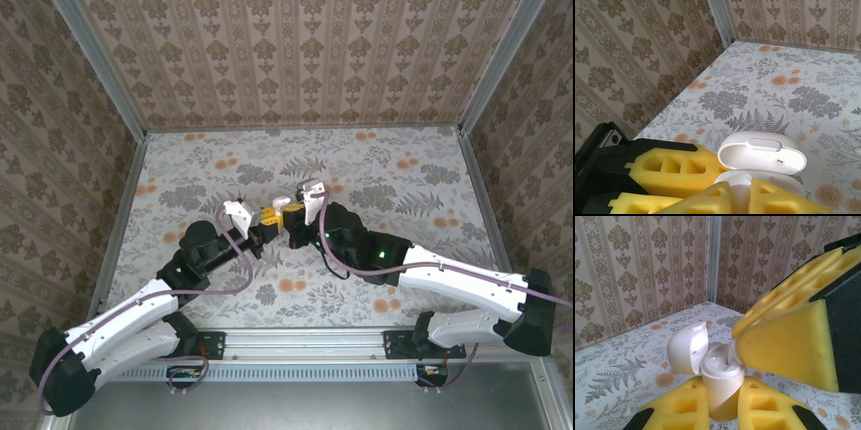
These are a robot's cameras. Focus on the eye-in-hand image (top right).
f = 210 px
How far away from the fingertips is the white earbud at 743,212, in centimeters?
The white earbud at 743,212 is 0.9 centimeters away.
